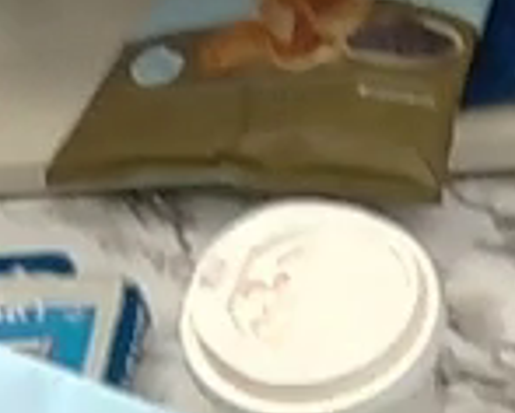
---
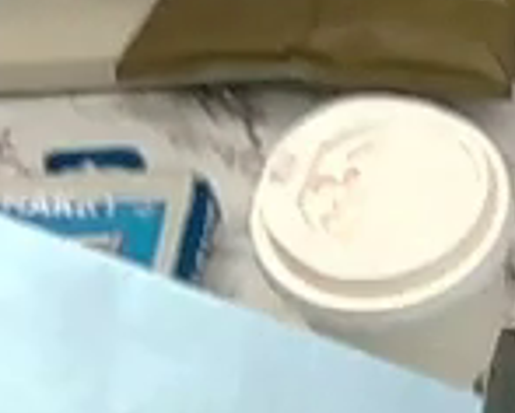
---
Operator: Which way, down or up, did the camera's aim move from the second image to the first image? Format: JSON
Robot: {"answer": "up"}
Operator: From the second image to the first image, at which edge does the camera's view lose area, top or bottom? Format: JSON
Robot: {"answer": "bottom"}
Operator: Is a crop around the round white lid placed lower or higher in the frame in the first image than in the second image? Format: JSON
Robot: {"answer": "lower"}
